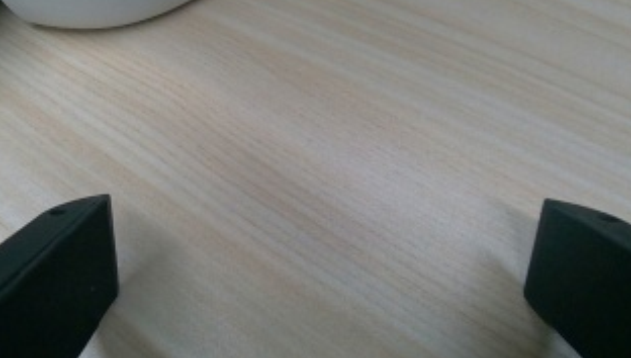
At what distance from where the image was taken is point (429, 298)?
0.102 m

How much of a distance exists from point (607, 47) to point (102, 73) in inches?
5.95

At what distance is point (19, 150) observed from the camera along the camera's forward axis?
11.0 cm

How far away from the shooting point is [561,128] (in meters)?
0.126

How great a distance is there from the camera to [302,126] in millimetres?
120

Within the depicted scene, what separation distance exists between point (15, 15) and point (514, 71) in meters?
0.155

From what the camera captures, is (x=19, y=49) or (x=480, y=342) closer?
(x=480, y=342)

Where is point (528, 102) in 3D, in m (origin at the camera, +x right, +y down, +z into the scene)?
(0.059, -0.022, 0.129)

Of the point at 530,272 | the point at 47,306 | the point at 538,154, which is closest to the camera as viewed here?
the point at 47,306

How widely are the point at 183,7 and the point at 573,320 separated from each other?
0.130 metres

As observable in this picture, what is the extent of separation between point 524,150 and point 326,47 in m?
0.062

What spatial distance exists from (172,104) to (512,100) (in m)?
0.095

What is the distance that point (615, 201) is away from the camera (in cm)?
11.7

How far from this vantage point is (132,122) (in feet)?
0.382

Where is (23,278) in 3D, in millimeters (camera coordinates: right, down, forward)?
(-39, 13, 55)

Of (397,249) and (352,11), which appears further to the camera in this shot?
(352,11)

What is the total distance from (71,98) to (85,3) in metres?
0.027

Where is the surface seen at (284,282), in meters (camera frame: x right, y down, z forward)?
(-0.007, 0.024, 0.101)

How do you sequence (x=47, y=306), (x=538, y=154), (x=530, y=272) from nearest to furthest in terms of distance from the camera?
(x=47, y=306) < (x=530, y=272) < (x=538, y=154)

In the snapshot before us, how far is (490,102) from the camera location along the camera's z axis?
128mm

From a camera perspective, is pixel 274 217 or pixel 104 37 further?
pixel 104 37

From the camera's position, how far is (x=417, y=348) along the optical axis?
9.7 cm

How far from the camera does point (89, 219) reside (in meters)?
0.071
